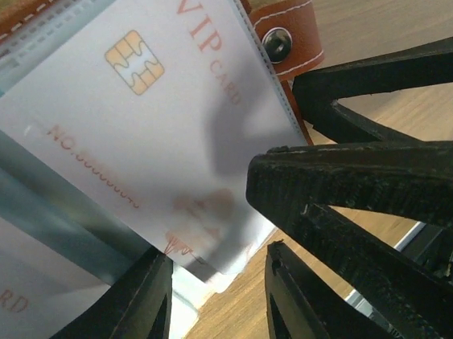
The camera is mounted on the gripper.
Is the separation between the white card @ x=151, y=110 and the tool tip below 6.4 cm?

yes

